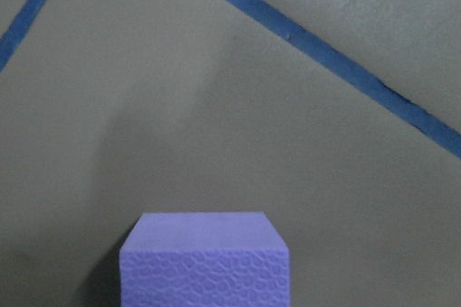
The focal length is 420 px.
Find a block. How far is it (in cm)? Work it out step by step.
Location: (206, 282)
Opposite edges: (121, 280), (288, 280)
Apparent size = 288 - 121 = 167 px
Actual size ≈ 5.9 cm
Depth = focal length * actual size / apparent size = 420 * 5.9 / 167 = 14.8 cm
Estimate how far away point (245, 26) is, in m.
0.206
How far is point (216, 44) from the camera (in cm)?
20.7
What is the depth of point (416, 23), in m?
0.202
